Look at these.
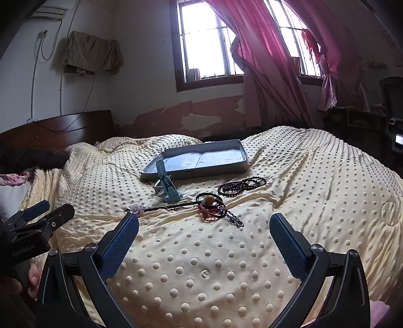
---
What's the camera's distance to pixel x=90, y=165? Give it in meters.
0.67 m
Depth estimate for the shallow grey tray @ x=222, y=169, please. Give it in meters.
0.44 m
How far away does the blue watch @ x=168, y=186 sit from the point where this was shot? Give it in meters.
0.35 m
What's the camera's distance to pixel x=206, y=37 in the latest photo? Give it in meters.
1.19 m
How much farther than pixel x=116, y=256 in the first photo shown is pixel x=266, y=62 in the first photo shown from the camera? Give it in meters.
0.93 m
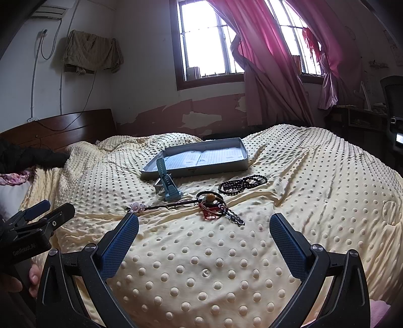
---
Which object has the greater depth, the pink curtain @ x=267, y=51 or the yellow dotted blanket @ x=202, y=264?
the pink curtain
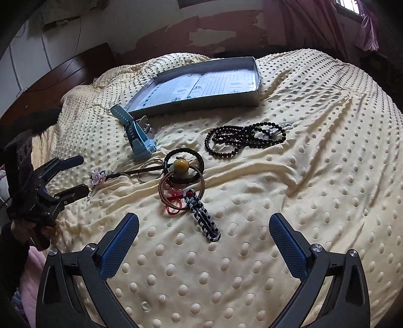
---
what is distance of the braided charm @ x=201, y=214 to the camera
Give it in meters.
0.14 m
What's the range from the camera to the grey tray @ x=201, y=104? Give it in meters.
0.28 m
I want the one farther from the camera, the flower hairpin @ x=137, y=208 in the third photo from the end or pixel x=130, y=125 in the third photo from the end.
pixel x=130, y=125 in the third photo from the end
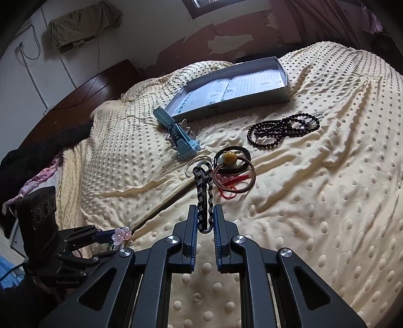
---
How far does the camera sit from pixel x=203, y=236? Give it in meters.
0.14 m
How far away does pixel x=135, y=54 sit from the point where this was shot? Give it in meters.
1.22 m
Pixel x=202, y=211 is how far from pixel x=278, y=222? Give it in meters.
0.07 m
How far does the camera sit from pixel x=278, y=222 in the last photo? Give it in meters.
0.12 m
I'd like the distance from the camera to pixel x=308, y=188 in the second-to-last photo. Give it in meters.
0.15 m
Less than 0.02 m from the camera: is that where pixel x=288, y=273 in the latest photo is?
no
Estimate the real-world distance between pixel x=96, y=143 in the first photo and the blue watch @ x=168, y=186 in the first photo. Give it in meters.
1.22 m
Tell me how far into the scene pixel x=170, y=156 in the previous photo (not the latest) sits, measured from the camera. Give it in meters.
0.21 m
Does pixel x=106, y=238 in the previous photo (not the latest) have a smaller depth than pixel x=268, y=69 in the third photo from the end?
yes
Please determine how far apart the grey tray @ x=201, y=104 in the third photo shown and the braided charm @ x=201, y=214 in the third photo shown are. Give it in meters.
0.22 m
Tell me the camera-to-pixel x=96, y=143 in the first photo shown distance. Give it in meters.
1.15 m
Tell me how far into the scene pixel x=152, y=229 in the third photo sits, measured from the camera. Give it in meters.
0.14 m
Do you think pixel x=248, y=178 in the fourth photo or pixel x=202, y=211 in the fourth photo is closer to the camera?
pixel x=202, y=211 in the fourth photo
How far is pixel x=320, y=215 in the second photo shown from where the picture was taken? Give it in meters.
0.19 m
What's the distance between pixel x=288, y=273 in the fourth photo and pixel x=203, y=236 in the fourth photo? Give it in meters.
0.10 m
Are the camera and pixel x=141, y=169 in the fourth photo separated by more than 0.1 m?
yes
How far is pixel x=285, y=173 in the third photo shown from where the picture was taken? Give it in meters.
0.16 m
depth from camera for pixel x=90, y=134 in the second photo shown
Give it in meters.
1.22 m
